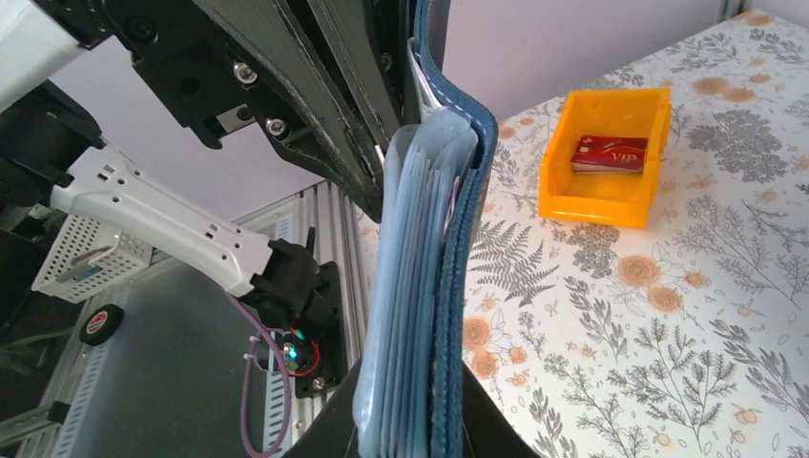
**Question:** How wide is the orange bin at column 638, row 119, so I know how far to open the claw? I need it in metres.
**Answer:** It's about 0.122 metres across.

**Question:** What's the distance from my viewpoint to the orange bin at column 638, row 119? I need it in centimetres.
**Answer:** The orange bin at column 638, row 119 sits about 53.0 centimetres away.

